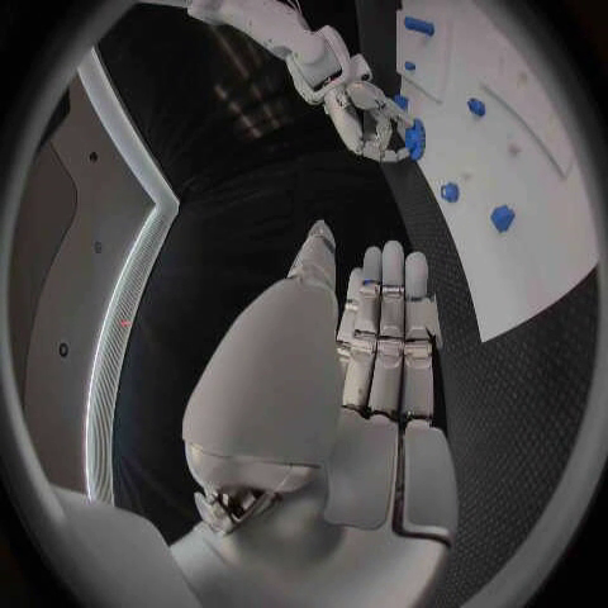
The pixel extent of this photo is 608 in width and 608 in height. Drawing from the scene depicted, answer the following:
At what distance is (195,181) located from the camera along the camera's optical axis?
1.29m

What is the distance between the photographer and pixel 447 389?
23.2cm

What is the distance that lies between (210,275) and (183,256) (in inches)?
15.98

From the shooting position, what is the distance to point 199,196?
1.35m

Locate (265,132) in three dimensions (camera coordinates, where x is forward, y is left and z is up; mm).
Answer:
(1102, 330, 1108)

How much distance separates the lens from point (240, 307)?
78.5 cm

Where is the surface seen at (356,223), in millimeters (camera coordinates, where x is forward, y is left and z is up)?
(831, -257, 335)

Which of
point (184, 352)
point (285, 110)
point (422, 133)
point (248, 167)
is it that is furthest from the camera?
point (248, 167)

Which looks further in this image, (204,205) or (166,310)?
(204,205)

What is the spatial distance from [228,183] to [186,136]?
53.4cm

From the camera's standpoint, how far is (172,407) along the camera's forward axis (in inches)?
26.05

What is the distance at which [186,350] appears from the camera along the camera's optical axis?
2.507 feet

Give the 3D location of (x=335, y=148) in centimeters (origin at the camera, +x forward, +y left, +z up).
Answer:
(120.4, -23.6, 103.8)

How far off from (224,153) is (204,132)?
242 mm

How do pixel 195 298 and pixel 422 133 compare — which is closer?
pixel 422 133

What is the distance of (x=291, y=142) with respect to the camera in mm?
1170

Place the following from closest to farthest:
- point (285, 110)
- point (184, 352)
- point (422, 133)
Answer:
1. point (422, 133)
2. point (184, 352)
3. point (285, 110)

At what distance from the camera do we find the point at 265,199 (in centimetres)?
107.5

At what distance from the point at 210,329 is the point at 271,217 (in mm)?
624

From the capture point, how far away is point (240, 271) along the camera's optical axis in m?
0.88

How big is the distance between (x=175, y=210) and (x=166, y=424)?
60.77 inches

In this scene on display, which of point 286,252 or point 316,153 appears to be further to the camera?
point 316,153

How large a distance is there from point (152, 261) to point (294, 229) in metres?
1.30
